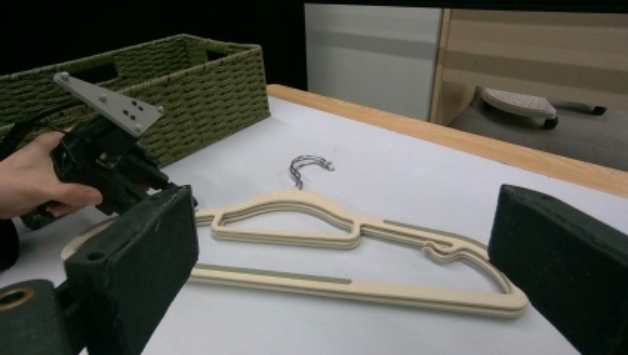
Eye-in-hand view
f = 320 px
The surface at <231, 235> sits 332 mm from the camera.
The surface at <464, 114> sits 1794 mm from the camera.
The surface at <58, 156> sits 279 mm from the camera.
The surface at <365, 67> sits 1607 mm from the camera.
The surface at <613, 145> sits 1435 mm from the camera.
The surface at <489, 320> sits 240 mm from the camera.
